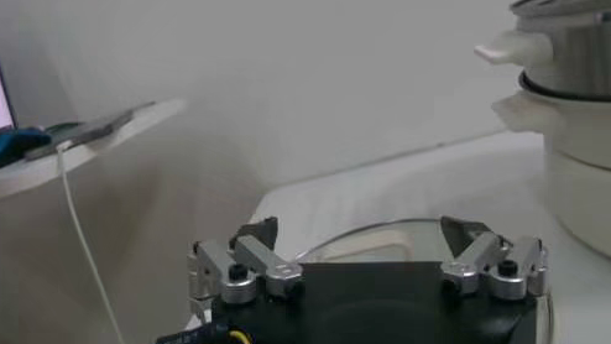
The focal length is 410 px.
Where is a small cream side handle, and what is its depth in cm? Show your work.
Position in the image: (521, 48)
Edges: (482, 45), (552, 51)
Size in the image = sqrt((552 - 482)^2 + (51 - 45)^2) = 70 px
Real size: about 6.0 cm
Distance from the camera = focal length * real size / size in the image = 410 * 6.0 / 70 = 35.1 cm
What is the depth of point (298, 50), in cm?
67.9
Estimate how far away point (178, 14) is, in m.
0.679
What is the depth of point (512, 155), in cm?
58.9
